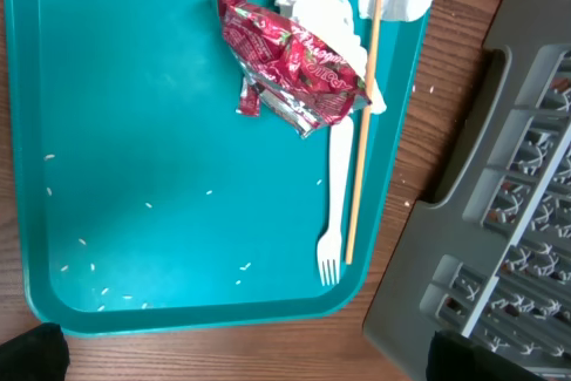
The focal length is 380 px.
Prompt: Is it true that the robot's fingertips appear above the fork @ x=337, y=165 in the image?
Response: no

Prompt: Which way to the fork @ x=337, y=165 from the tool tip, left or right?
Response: right

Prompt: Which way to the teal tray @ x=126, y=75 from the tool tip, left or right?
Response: left

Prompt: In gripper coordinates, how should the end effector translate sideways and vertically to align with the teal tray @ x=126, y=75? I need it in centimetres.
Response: left 8.6 centimetres, up 3.9 centimetres

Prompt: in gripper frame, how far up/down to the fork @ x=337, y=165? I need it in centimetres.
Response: down 4.1 centimetres

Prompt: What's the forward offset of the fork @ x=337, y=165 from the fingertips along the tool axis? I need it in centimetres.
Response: ~24.8 centimetres

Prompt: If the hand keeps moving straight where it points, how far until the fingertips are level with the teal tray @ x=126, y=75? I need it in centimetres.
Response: ~20.9 centimetres

